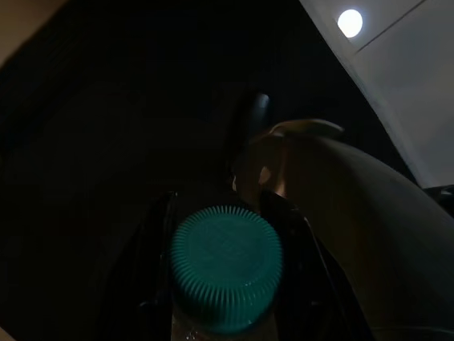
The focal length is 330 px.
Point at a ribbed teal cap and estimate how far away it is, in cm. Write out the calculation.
Pixel: (226, 252)
Endpoints: (227, 206), (227, 334)
Span in pixels = 334 - 206 = 128 px
True span: about 3.1 cm
Distance = focal length * true span / span in pixels = 330 * 3.1 / 128 = 8.0 cm
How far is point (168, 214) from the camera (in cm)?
9.0
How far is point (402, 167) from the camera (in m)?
0.612
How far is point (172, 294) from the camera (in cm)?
7.4
